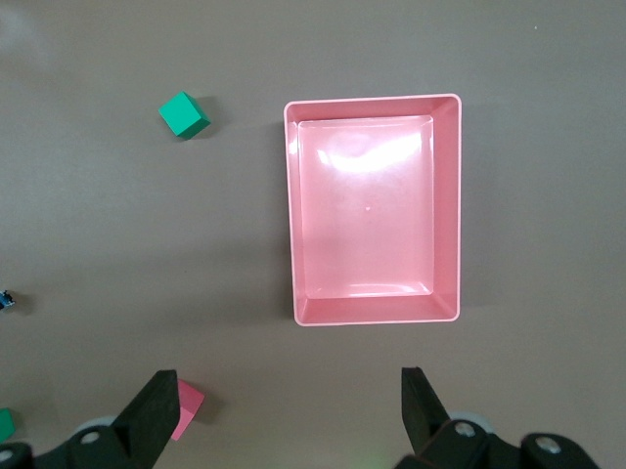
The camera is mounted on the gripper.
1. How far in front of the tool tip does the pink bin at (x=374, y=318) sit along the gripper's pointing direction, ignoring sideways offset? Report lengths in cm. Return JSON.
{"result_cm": 40.1}
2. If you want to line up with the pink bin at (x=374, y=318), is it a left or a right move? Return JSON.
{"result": "right"}
